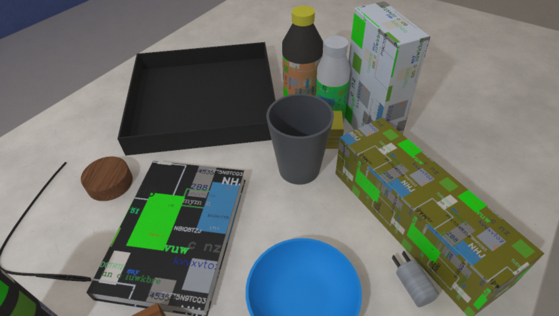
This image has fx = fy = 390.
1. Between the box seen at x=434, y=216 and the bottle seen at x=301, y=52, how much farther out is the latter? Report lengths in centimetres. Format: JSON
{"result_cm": 13.4}
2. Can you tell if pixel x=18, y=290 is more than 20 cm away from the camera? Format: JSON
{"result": true}
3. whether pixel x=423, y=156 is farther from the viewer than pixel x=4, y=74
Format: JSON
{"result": false}
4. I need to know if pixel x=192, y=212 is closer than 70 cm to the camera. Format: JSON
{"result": true}
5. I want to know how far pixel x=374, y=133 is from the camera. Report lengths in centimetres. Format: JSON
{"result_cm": 46.4}
